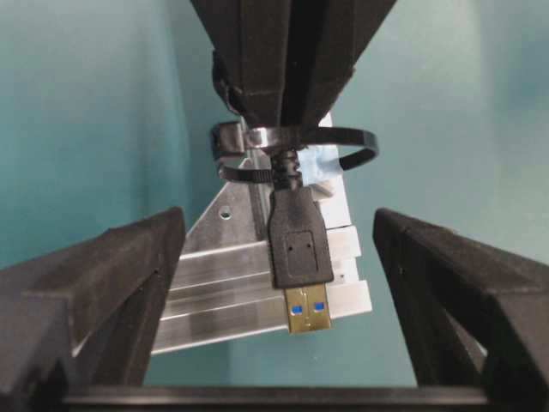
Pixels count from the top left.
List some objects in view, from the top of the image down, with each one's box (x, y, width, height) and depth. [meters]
- black cable tie: [212, 122, 166, 62], 0.119 m
- black USB connector: [268, 187, 66, 146], 0.149 m

